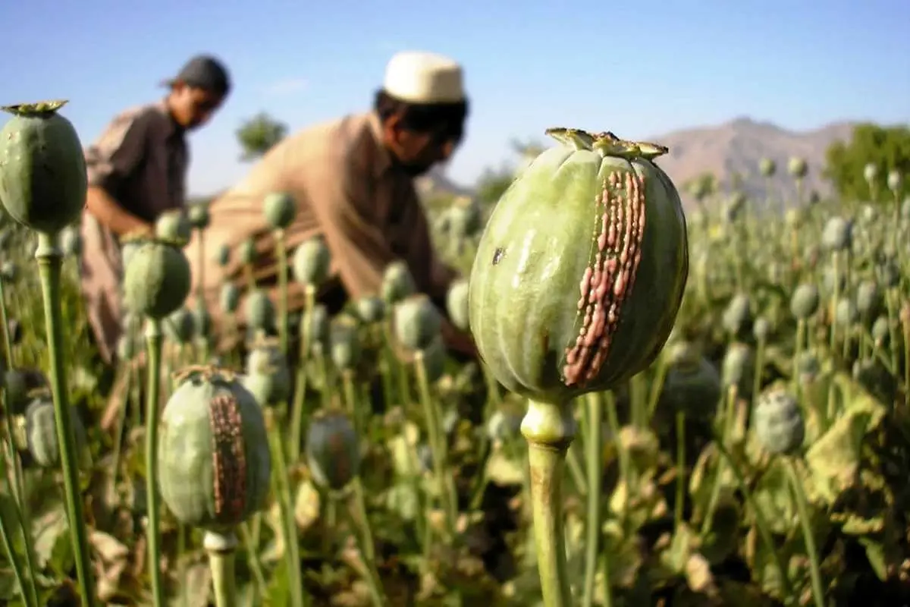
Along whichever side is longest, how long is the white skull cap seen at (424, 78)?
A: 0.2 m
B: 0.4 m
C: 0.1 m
A
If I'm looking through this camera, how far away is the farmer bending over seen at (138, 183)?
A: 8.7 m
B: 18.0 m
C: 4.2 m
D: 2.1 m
C
